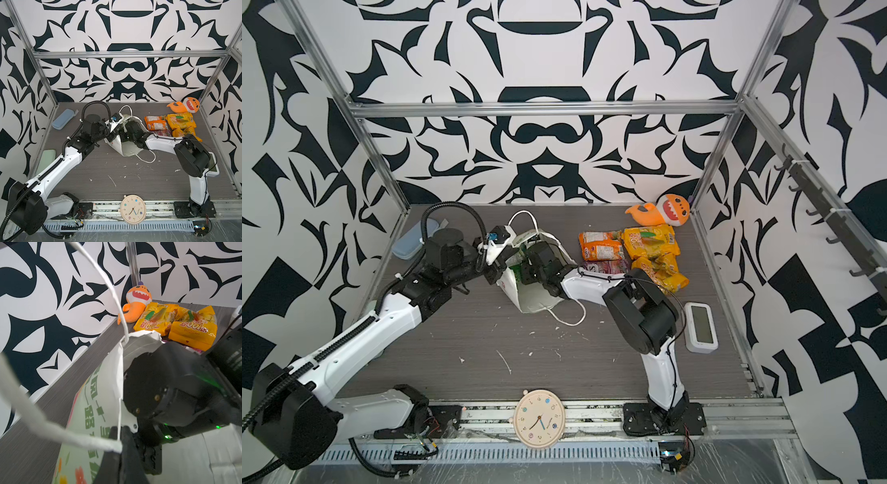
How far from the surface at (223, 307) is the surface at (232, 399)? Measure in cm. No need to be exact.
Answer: 58
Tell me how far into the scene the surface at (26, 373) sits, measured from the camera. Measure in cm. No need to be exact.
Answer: 46
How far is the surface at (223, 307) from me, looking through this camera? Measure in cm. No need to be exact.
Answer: 55
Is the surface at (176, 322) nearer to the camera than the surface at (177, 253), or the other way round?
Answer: surface at (176, 322)
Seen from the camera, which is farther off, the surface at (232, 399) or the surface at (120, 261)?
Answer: surface at (120, 261)
